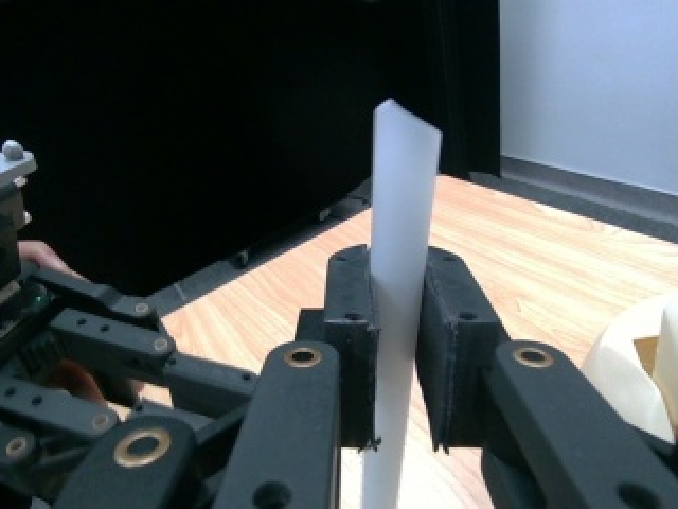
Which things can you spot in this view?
There are black gripper fingers, a long pale object between them, another dark mechanical arm, part of a person's hand, a wood-grain table, a whitish object at the right edge, a dark backdrop and a pale wall.
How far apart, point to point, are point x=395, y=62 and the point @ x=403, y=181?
164.4 centimeters
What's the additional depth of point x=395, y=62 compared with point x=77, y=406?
143.3 centimeters
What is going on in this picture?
A black robotic gripper holds a long, pale, translucent stick-like object upright over a wooden-looking table, with another mechanical arm off to the left.
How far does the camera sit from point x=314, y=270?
60.1 centimeters
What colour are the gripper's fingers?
The gripper's fingers are black.
